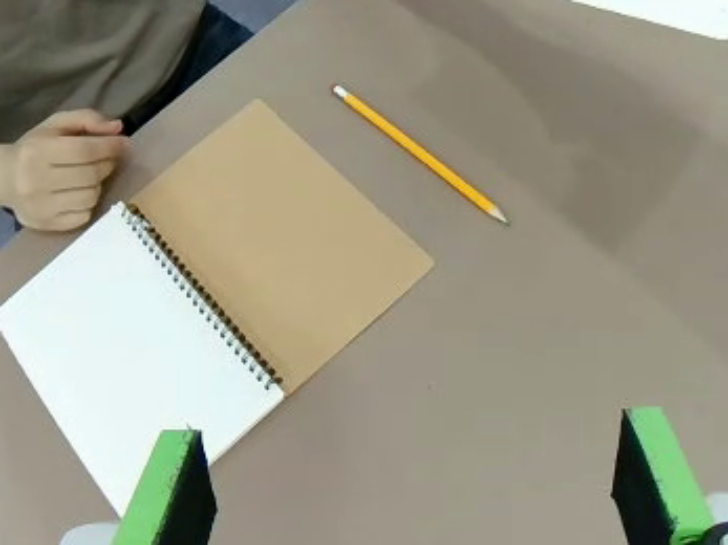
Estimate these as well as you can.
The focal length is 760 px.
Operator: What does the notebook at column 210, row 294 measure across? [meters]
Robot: 0.282m or so.
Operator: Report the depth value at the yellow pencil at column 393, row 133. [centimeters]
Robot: Estimated at 57.7cm.
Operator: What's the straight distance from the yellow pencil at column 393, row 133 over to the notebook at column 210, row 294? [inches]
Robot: It's about 7.2in.
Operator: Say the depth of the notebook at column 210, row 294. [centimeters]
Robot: The notebook at column 210, row 294 sits about 54.5cm away.
